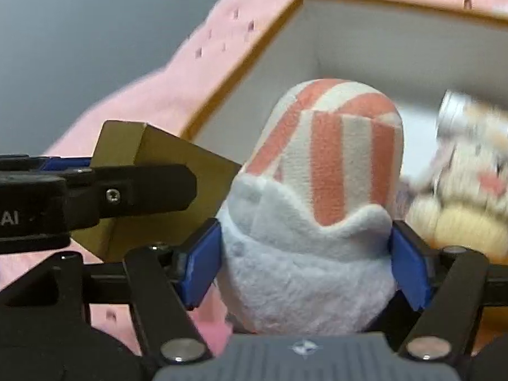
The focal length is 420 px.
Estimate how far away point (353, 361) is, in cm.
5.2
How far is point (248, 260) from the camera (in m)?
0.12
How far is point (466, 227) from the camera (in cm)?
25.6
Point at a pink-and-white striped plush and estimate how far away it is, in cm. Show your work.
Location: (320, 200)
Edge pixels: (224, 202), (391, 211)
Span in pixels = sqrt((391 - 224)**2 + (211 - 202)**2) = 167 px
Real span ~ 5.3 cm
Depth = focal length * real span / span in pixels = 420 * 5.3 / 167 = 13.3 cm
